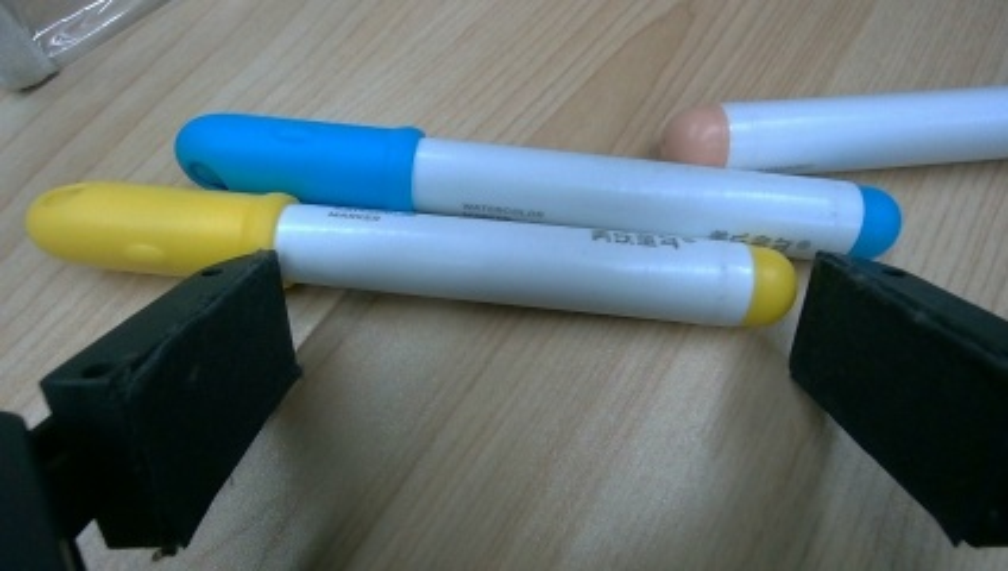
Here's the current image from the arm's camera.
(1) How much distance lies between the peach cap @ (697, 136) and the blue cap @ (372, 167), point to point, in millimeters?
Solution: 62 millimeters
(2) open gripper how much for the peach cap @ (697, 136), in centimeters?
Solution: 1.2 centimeters
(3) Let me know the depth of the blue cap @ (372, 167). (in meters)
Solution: 0.093 meters
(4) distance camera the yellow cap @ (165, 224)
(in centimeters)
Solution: 8.8 centimeters
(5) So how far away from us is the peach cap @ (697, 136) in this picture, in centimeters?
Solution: 9.9 centimeters
